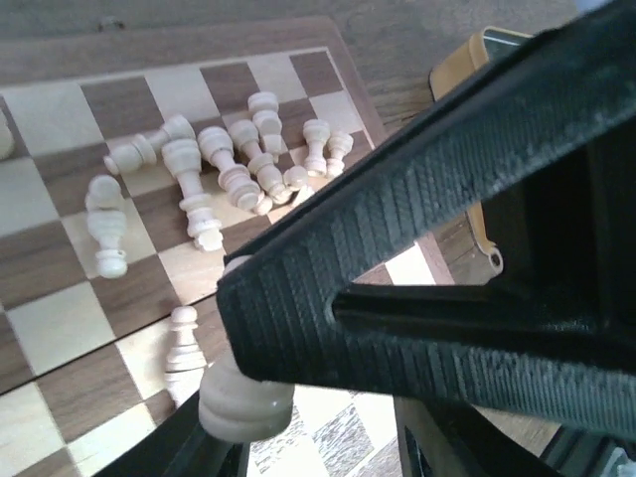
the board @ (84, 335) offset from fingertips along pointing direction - 2.4 inches
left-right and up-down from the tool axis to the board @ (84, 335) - 4.0 inches left, then 1.3 inches down
